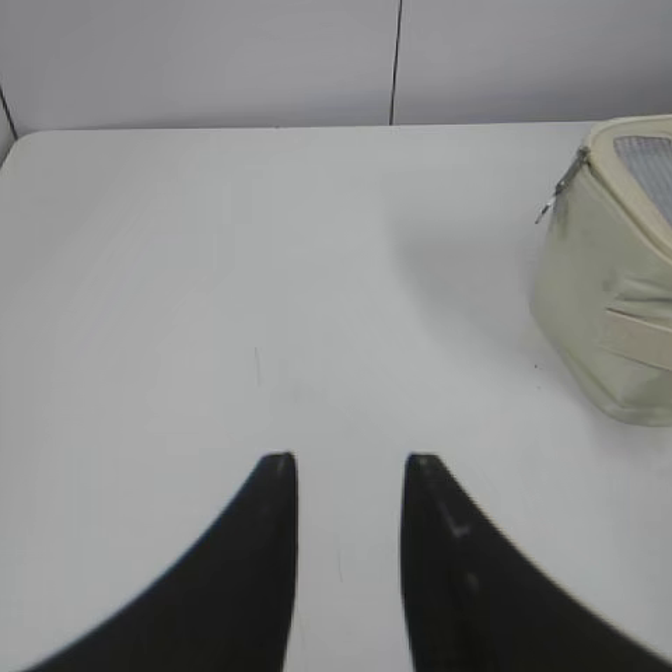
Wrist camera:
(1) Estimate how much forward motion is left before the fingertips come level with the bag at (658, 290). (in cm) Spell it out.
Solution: Twenty-five centimetres
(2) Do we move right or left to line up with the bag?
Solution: Right
